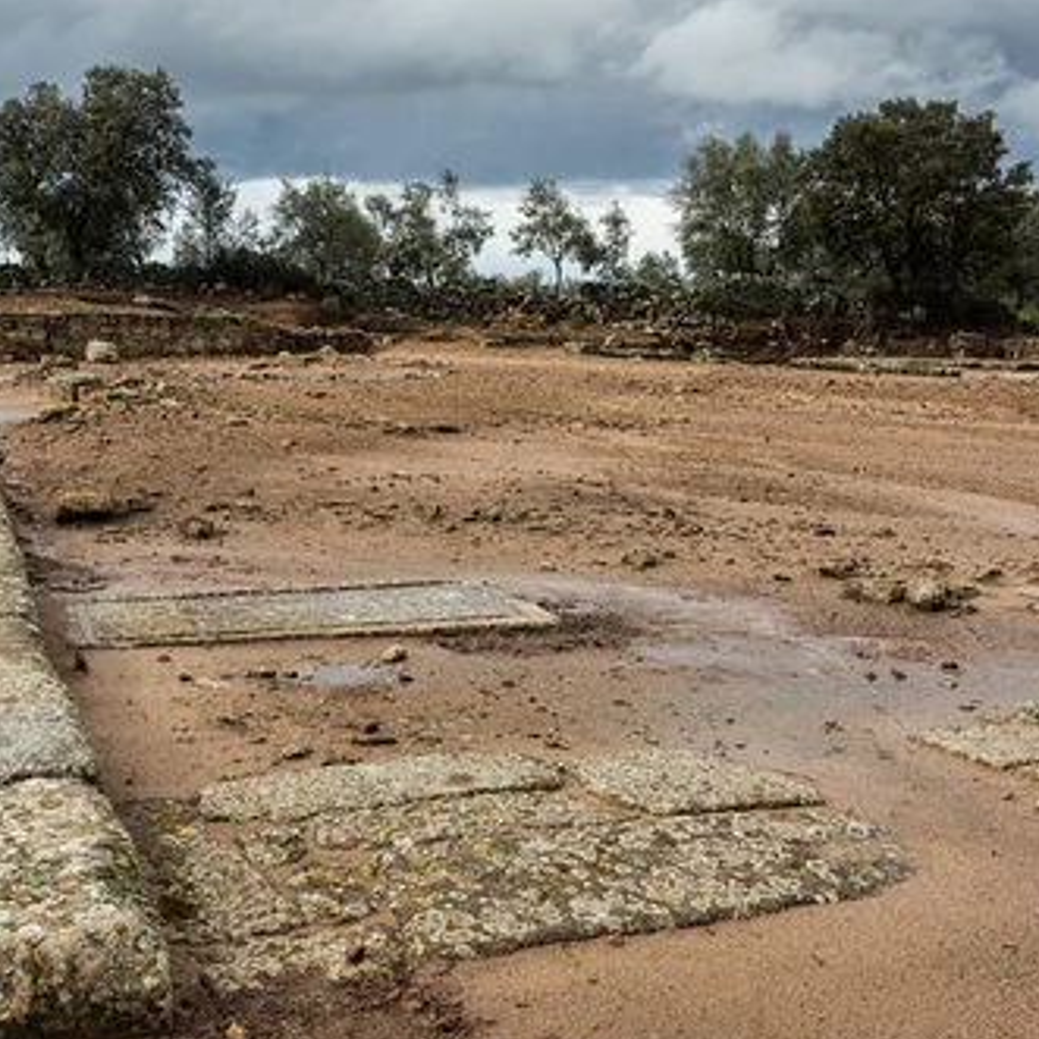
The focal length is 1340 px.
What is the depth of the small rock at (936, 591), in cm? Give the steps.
Endpoints: (904, 595), (960, 595)
Actual span ≈ 33.0 cm
Apparent span = 960 - 904 = 56 px
Depth = focal length * actual span / apparent span = 1340 * 33.0 / 56 = 789.6 cm
